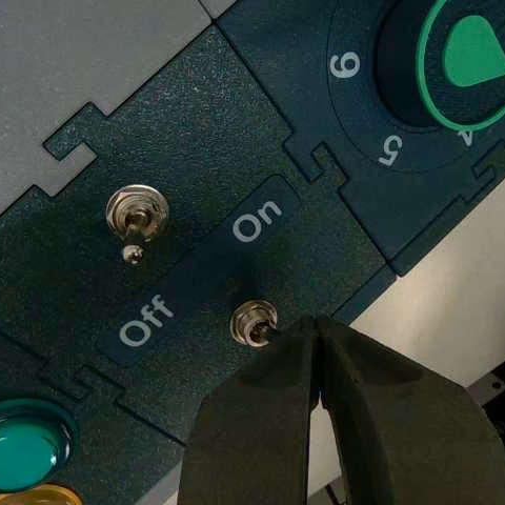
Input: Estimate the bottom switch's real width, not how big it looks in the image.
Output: 16mm
